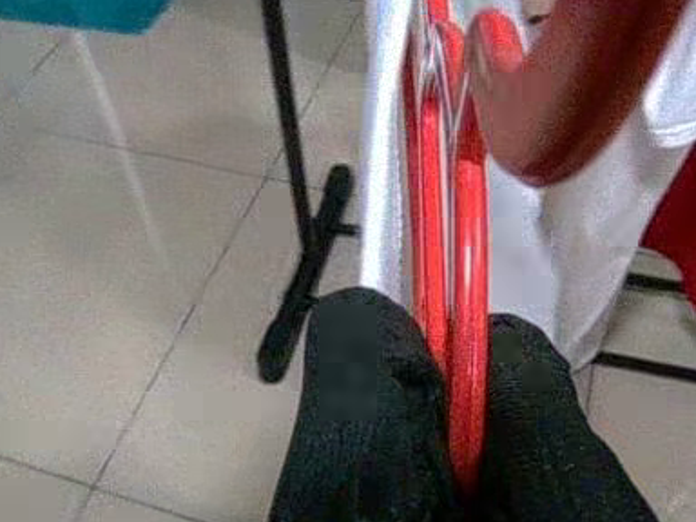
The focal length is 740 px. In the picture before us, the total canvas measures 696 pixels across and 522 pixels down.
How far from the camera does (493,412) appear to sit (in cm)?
7.2

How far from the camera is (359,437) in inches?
2.52

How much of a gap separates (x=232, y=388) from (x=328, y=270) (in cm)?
22.1

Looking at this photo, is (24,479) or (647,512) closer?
(647,512)

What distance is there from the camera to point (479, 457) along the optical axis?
70mm

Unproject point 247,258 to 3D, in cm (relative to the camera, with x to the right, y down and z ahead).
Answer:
(-14.5, -0.4, 105.5)

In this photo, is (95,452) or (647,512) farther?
(95,452)

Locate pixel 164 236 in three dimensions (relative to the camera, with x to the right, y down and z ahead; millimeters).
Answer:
(-273, -36, 1090)

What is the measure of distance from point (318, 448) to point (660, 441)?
89.2 centimetres

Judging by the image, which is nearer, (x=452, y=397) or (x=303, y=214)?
(x=452, y=397)

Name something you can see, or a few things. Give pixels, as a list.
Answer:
- red hanger [448,185]

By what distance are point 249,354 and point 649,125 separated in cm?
60.6

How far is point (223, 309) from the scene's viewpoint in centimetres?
100.1

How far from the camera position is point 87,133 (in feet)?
4.079

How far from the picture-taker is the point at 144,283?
3.401 feet

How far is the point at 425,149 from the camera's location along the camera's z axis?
0.355ft

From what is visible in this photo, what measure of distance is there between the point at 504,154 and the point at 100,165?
121.1cm

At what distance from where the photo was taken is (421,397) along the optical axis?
69 mm
